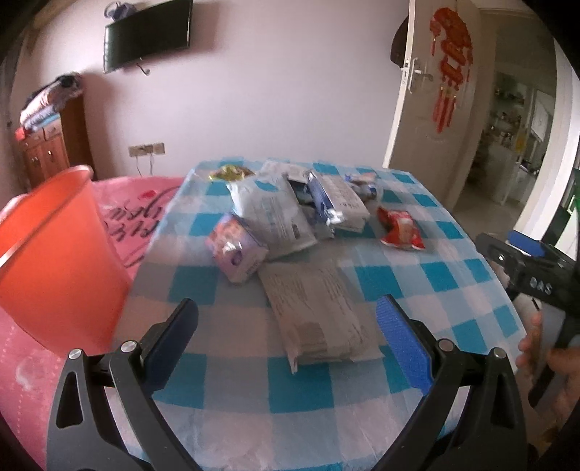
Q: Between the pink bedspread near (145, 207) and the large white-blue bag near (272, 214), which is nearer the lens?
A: The large white-blue bag, by the look of it.
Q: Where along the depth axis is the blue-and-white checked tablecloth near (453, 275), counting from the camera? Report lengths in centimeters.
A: It's roughly 27.5 cm from the lens.
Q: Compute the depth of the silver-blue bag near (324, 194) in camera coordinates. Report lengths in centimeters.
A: The camera is 30.0 cm from the silver-blue bag near (324, 194).
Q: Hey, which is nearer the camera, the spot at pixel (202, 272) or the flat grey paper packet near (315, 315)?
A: It looks like the flat grey paper packet near (315, 315) is nearer.
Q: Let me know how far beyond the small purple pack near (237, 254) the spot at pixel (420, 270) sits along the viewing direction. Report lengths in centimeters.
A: 4.7 cm behind.
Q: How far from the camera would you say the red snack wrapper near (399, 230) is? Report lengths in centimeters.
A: 30.3 cm or so.
